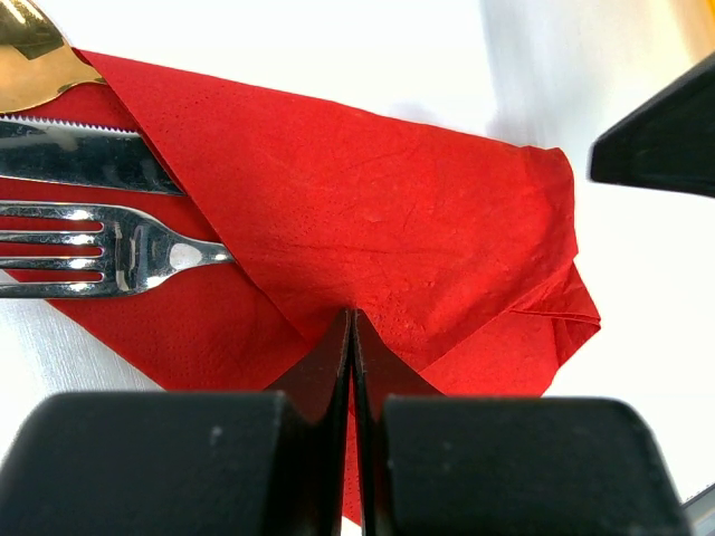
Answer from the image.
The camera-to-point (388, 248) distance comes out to 0.154 m.
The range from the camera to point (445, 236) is 0.162 m.
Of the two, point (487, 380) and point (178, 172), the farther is point (487, 380).
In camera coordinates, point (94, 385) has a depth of 0.127 m.
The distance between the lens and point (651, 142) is 0.123 m.
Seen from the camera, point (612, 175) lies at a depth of 0.134 m.
